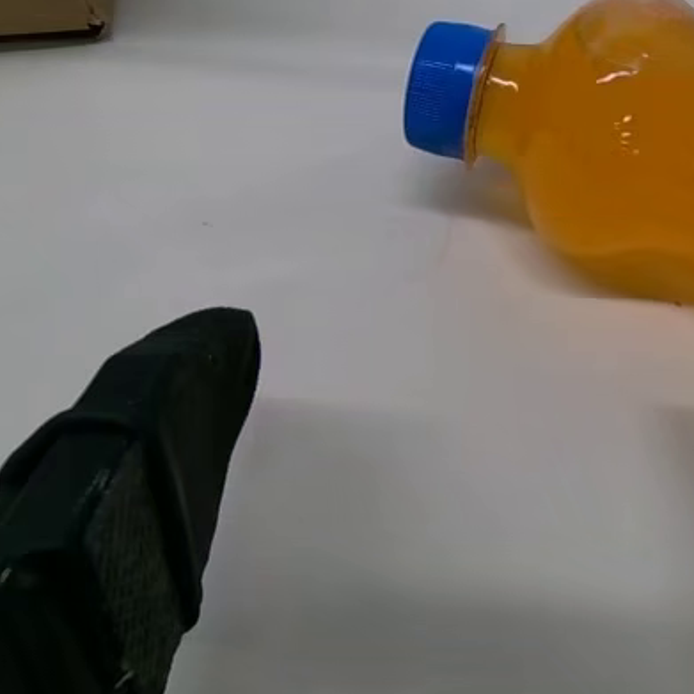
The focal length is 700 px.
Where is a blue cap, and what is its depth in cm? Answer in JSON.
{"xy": [451, 48], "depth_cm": 14.5}
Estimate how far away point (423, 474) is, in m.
0.126
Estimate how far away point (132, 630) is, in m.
0.065
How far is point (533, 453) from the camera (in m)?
0.131
